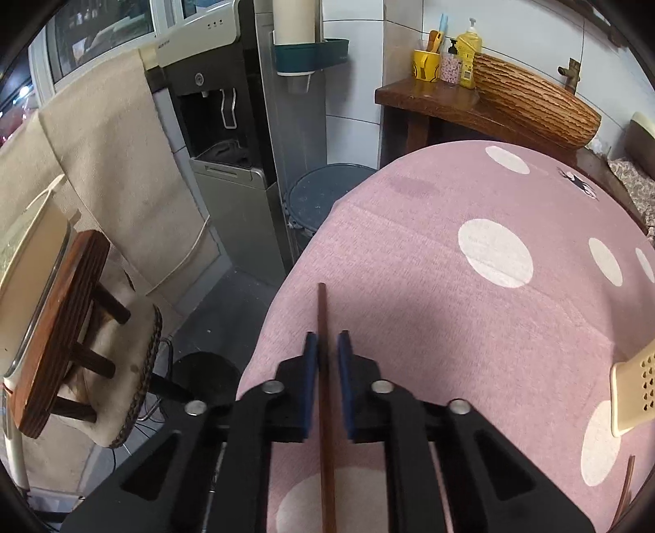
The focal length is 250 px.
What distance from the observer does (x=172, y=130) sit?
52.1cm

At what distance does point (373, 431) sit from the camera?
6.0cm

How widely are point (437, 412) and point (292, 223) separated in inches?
21.37

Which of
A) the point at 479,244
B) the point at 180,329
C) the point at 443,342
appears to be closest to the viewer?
the point at 443,342

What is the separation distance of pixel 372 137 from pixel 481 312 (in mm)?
622

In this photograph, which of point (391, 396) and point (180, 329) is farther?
point (180, 329)

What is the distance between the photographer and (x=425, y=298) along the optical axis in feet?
0.46

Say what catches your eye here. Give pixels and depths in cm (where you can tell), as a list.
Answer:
- pink polka-dot tablecloth (450, 287): 14.4 cm
- bin (323, 197): 60.2 cm
- brown wooden chopstick (325, 402): 10.7 cm
- wooden stool (61, 340)
- water dispenser (212, 123)

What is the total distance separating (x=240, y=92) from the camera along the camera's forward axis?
0.37 m

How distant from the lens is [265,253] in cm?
79.0

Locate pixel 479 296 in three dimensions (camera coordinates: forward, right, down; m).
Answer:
(0.138, 0.096, 0.014)

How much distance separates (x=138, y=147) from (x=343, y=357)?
0.72 m

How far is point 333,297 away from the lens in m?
0.14

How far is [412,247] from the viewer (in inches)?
6.42

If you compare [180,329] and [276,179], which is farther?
[180,329]

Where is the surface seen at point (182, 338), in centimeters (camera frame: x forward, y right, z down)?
(83.8, -56.4, 24.7)

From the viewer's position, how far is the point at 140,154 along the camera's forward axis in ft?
1.54

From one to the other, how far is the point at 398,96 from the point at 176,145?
0.61m
